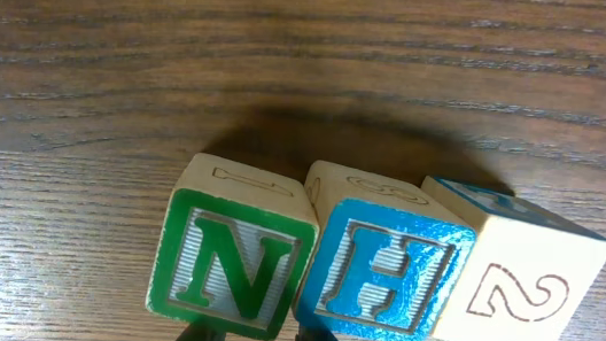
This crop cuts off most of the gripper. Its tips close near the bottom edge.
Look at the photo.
How far must the fingertips go to be at the green block at pixel (234,249)? Reply in plain English.
=> 33 mm.
You're trying to reach the blue block at pixel (393,252). Move left or right? Reply in plain English.
=> Right, as far as I can tell.
How close are the fingertips to the tan block at pixel (538,256), distance-wise? Reply in plain English.
=> About 65 mm from the tan block at pixel (538,256).
How far is the blue block at pixel (393,252) from where the picture was taken? Reply in plain English.
=> About 73 mm from the camera.
